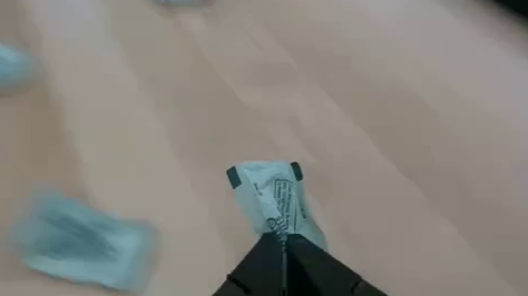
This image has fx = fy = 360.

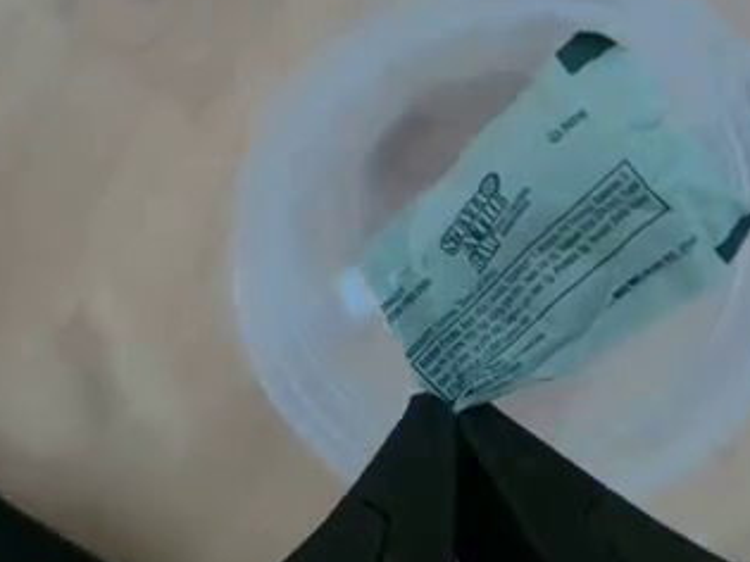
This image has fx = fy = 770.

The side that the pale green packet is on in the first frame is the left.
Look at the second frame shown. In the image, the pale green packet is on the right.
